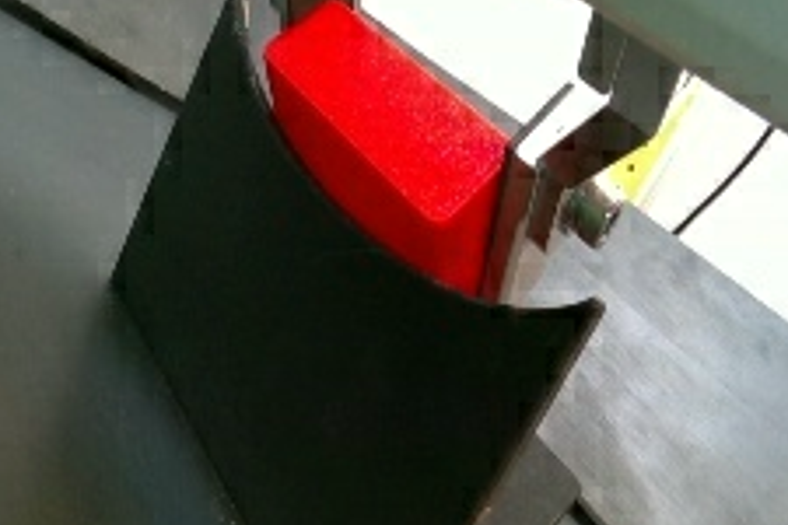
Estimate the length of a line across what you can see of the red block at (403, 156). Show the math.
Actual size ≈ 8.5 cm
Edge pixels: (269, 44), (487, 226)
Size in the image = √((487 − 269)² + (226 − 44)²) = 284 px
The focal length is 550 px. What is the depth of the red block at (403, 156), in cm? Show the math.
Distance = focal length × actual size ÷ size in the image = 550 × 8.5 ÷ 284 = 16.5 cm
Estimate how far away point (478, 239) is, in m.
0.15
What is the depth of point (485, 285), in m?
0.17
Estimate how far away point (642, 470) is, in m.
0.31
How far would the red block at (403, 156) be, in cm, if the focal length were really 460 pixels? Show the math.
Distance = focal length × actual size ÷ size in the image = 460 × 8.5 ÷ 284 = 13.8 cm
